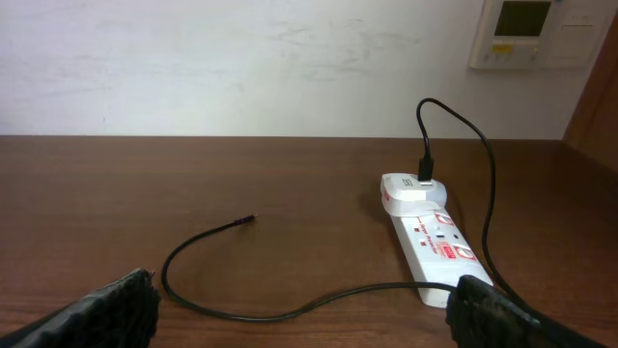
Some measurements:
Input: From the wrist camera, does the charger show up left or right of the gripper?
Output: right
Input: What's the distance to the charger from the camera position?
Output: 0.356 m
